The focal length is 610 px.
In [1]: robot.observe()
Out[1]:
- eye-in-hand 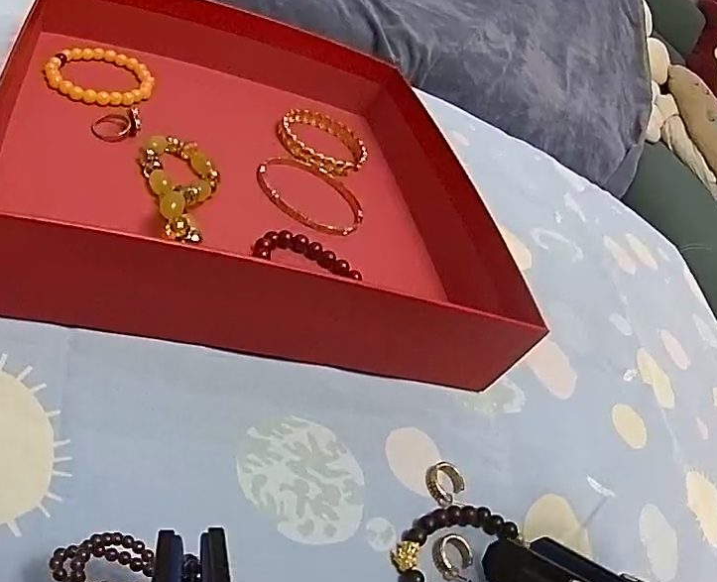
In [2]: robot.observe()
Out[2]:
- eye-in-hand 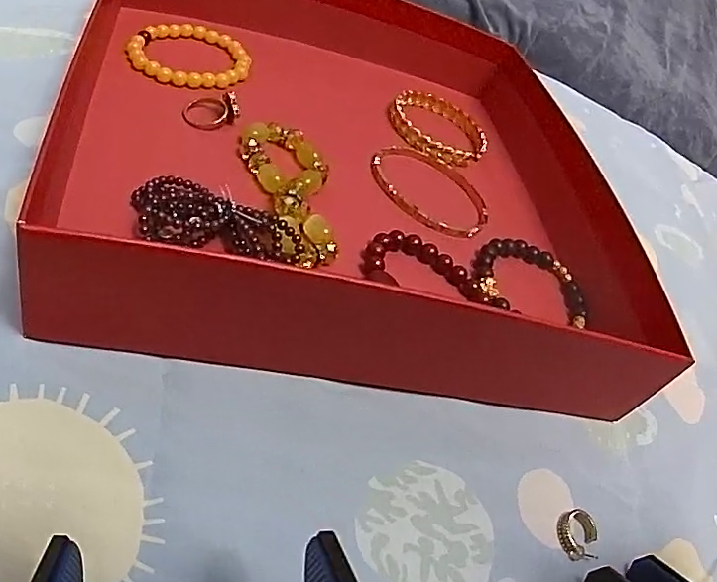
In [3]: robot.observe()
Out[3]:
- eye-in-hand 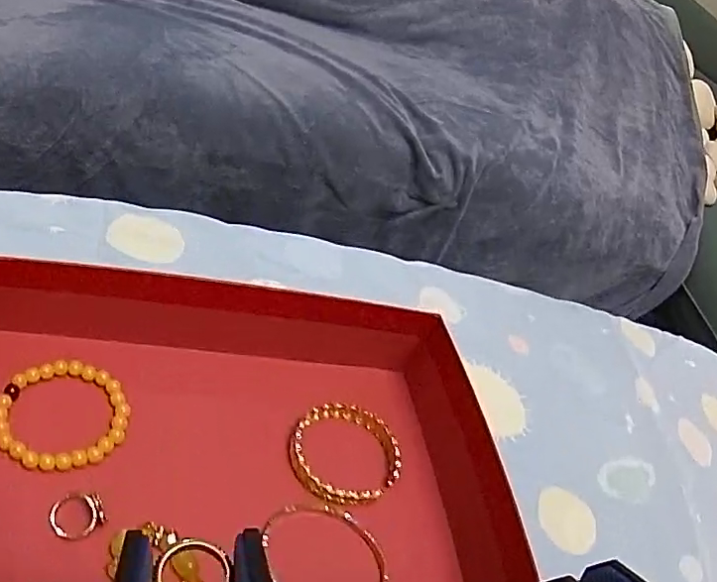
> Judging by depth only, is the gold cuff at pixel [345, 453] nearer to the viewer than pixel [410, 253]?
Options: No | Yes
Yes
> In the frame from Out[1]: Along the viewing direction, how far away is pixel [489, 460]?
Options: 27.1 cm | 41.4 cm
27.1 cm
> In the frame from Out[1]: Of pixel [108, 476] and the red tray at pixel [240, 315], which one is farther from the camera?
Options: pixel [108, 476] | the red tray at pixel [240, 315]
the red tray at pixel [240, 315]
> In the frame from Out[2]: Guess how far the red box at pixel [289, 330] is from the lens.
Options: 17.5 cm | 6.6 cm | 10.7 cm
17.5 cm
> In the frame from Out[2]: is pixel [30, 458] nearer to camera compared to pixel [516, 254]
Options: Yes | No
Yes
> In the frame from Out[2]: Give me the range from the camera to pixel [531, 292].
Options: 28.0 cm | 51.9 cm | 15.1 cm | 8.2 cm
28.0 cm
